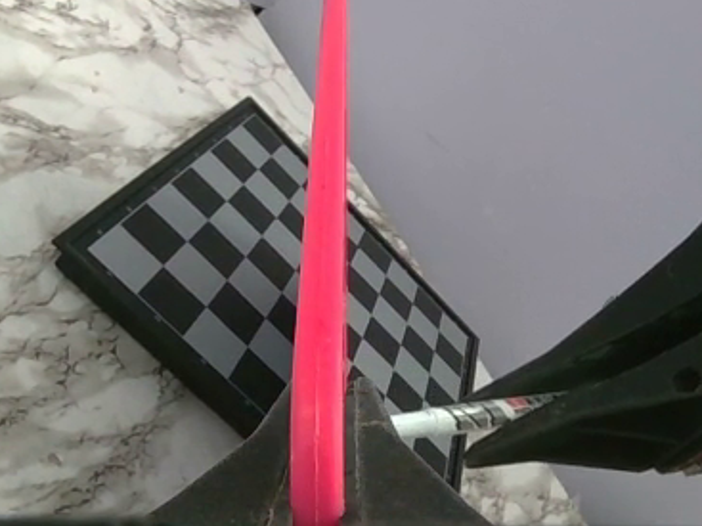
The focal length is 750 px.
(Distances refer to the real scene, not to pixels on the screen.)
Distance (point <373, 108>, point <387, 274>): 26.1cm.
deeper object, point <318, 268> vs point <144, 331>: Point <144, 331>.
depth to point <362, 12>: 85.4cm.
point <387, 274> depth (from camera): 66.9cm.
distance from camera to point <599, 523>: 75.2cm.
